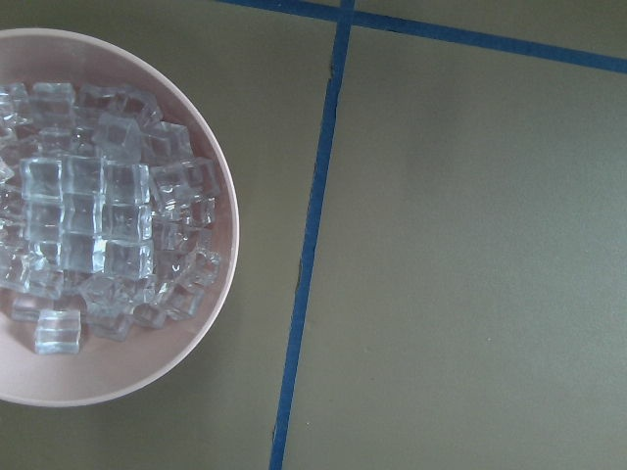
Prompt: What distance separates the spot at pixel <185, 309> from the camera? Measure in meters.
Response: 0.289

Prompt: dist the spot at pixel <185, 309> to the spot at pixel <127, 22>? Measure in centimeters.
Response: 20.6

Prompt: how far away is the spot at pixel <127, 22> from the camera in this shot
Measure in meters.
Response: 0.318

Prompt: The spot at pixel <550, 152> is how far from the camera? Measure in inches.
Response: 13.5

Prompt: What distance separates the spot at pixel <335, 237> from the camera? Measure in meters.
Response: 0.342

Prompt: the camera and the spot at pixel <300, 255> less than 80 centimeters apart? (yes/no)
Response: Yes

